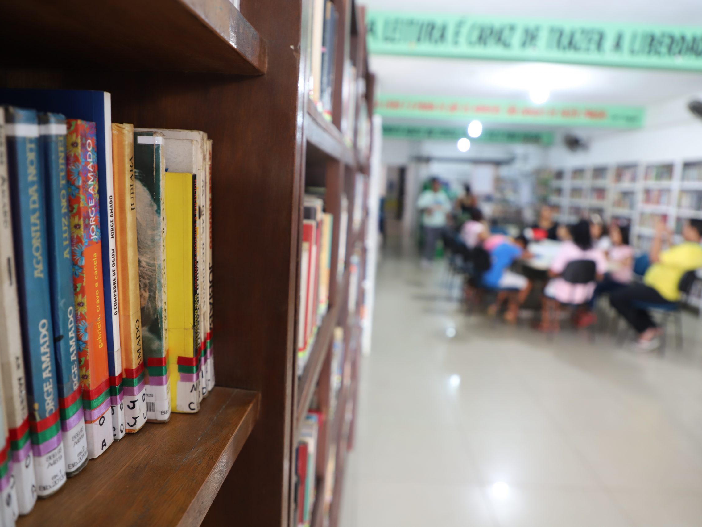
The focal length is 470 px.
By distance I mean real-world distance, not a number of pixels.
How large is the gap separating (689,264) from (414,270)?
4.92 meters

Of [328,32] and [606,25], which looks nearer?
[328,32]

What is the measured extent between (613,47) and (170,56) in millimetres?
5024

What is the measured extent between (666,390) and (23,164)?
4.51 m

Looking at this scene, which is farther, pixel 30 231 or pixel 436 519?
pixel 436 519

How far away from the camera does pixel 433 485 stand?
2445 millimetres

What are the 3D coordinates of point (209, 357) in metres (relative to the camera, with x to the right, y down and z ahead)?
(-0.17, 0.12, 0.58)

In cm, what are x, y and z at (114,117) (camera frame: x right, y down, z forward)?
(-29, -18, 57)

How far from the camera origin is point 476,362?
4205mm

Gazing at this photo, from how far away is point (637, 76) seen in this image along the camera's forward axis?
6.30 m

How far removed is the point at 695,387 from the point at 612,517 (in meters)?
2.19

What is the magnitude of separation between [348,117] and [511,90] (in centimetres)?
706

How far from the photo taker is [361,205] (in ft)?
8.42

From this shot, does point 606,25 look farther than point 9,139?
Yes

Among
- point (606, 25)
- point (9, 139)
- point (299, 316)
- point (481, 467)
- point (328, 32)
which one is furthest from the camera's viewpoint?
point (606, 25)

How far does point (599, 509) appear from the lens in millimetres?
2321

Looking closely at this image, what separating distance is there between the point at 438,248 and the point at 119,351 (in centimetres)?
1115

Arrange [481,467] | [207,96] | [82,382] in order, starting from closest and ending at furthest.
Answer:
[82,382] < [207,96] < [481,467]

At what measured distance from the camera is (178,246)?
52 cm

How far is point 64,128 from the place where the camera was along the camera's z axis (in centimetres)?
37

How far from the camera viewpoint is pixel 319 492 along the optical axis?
135 cm

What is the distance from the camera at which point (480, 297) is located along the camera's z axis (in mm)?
6492

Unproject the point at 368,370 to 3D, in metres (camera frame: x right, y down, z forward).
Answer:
(0.15, 0.88, 3.93)
